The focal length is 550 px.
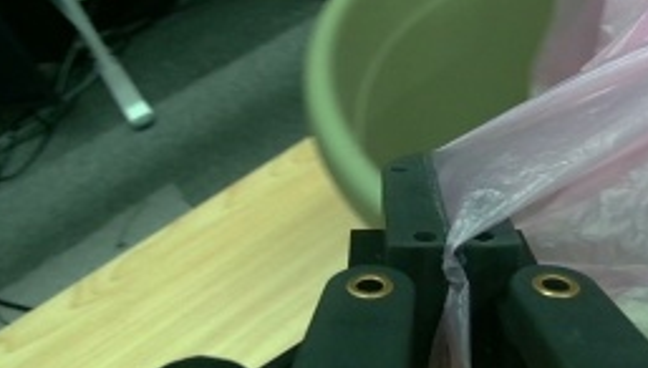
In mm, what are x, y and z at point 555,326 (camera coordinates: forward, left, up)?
(64, -28, -17)

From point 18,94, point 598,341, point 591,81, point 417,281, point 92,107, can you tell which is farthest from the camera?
point 92,107

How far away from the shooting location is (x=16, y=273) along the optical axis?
136.9 centimetres

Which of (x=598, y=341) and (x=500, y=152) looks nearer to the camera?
(x=598, y=341)

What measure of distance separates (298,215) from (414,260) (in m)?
0.314

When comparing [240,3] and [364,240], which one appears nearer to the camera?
[364,240]

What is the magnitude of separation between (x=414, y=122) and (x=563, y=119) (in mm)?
128

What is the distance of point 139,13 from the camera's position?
2025mm

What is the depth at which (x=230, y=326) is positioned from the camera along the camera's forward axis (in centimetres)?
34.5

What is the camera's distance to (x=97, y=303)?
384 millimetres

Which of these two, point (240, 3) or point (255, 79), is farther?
point (240, 3)

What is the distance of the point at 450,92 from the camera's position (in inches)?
9.59

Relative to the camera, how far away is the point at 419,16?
222 millimetres

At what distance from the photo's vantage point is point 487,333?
0.270 feet

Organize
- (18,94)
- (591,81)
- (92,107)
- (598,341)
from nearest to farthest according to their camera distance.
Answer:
(598,341) → (591,81) → (18,94) → (92,107)

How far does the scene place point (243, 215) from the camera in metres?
0.407

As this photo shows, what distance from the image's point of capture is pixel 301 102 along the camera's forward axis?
5.150ft

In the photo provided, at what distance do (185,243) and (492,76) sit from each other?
250mm

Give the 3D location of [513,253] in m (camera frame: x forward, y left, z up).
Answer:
(0.080, -0.029, -0.011)

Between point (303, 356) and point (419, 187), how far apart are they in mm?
44

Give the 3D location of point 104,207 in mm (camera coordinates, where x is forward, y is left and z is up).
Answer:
(1451, 548, -62)

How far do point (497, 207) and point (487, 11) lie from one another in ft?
0.570
